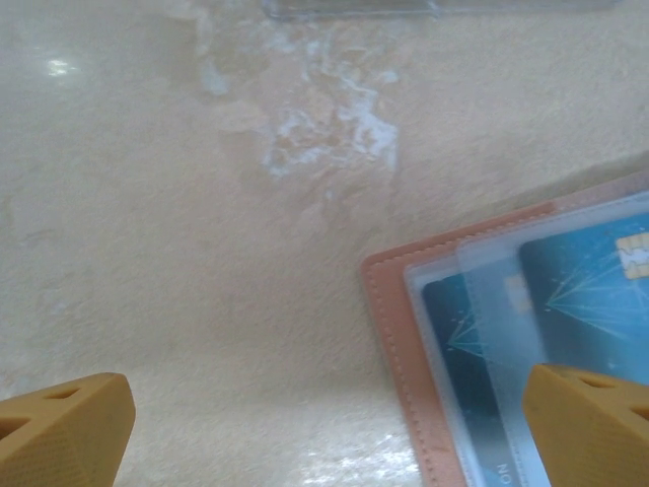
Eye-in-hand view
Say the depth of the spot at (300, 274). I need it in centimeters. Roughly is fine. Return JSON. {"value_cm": 12}
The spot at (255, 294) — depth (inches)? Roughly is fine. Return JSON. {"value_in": 5}
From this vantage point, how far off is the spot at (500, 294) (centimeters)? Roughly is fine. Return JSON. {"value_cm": 11}
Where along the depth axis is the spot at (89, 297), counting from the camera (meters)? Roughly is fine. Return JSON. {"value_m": 0.13}
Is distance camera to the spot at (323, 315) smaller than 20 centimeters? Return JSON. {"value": true}
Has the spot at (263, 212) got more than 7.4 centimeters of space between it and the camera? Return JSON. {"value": true}
